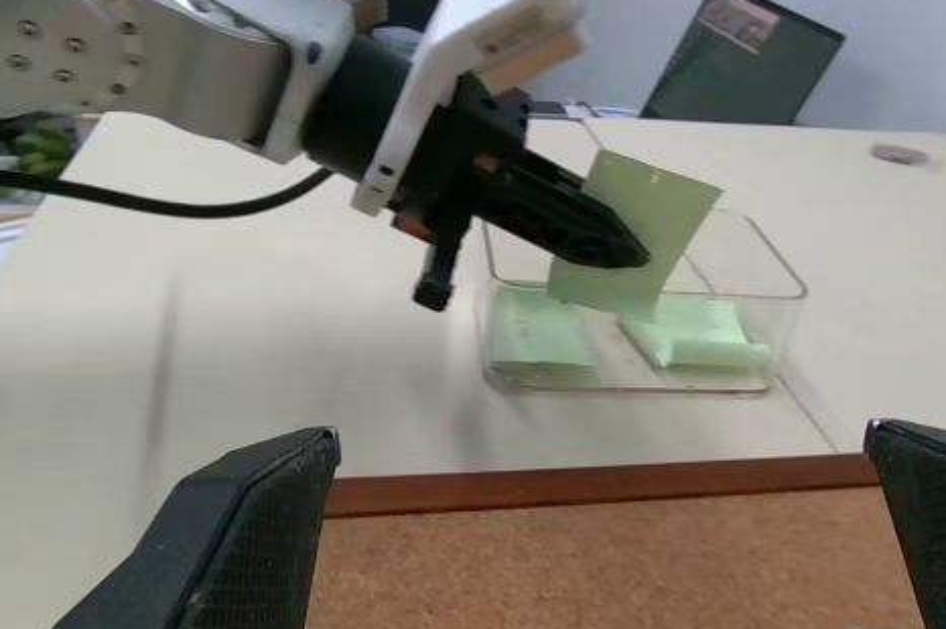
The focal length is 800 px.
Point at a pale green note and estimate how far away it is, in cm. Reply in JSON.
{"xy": [538, 327], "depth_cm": 40.7}
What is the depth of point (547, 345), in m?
0.396
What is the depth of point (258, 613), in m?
0.072
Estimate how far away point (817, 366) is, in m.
0.416
